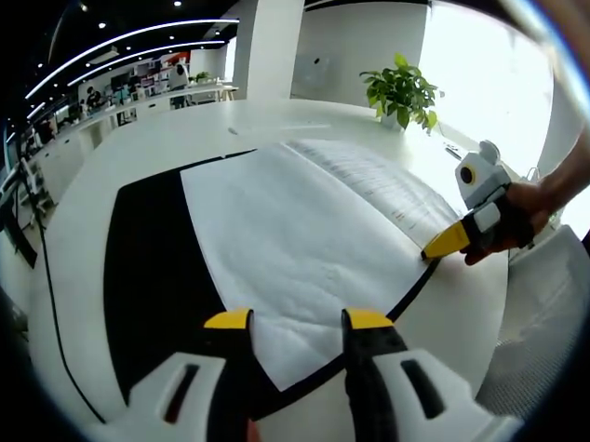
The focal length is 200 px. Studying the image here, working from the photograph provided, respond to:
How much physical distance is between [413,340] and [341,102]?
319.8 centimetres

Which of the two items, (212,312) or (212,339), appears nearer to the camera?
(212,339)

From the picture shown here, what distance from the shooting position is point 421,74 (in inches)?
22.31

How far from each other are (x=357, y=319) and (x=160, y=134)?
0.583 m

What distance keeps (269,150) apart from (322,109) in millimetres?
658

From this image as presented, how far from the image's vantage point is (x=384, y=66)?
1815 mm

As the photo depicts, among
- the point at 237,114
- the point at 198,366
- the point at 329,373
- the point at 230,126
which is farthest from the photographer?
the point at 237,114

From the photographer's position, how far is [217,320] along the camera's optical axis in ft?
0.296

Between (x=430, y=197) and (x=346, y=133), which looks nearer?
(x=430, y=197)

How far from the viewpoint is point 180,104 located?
10.221 feet

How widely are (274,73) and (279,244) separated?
3.001m

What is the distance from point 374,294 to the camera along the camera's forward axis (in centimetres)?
14.0

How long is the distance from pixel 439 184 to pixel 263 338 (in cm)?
44.8

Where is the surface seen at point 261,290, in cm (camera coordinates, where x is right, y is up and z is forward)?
(-2.4, -5.1, 13.7)

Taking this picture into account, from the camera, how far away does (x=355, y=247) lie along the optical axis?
174 mm

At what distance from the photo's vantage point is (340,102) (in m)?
2.598

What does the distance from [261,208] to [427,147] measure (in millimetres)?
778

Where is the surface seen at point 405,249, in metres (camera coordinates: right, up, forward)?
(0.111, -0.029, 0.175)

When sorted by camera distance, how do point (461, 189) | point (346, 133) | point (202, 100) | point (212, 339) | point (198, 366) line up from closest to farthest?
point (198, 366), point (212, 339), point (461, 189), point (346, 133), point (202, 100)

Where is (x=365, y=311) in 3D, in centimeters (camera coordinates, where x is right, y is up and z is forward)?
(4.0, -5.1, 9.8)

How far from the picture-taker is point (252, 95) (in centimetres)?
233.0

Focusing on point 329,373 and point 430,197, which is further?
point 430,197

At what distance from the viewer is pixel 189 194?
21.4 cm
